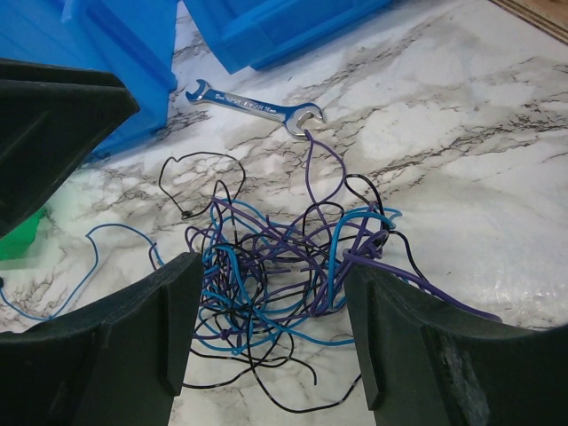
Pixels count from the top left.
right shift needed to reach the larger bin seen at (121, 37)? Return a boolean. false
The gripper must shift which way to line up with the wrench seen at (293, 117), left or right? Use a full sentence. From the hand's current position, the wrench seen at (293, 117) is to the right.
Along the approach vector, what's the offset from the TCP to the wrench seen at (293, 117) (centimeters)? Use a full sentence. Projected onto the approach axis, the distance from the fingertips to the wrench seen at (293, 117) comes to 15.2 centimeters.
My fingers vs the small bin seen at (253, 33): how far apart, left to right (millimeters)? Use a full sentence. The left-right offset of the small bin seen at (253, 33) with respect to the end effector is 17 millimeters to the left.
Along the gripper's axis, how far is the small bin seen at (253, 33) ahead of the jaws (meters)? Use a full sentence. Projected onto the approach axis, the distance from the fingertips to the small bin seen at (253, 33) comes to 0.186 meters.
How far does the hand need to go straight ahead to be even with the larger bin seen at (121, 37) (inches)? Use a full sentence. Counting only the direction the gripper points, the larger bin seen at (121, 37) is ahead of the jaw tips by 8.5 inches.
